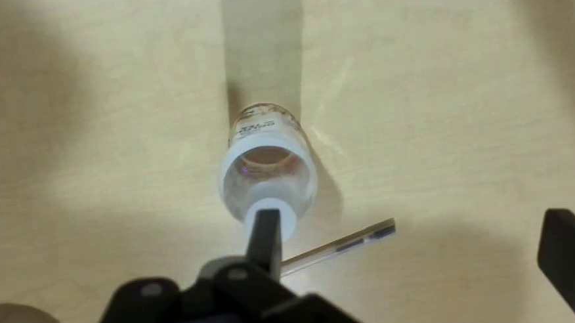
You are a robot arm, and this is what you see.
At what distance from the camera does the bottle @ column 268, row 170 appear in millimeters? 305
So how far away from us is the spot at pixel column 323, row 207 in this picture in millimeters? 497
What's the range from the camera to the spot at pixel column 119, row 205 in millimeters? 480
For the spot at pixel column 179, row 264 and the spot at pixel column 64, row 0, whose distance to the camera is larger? spot at pixel column 179, row 264
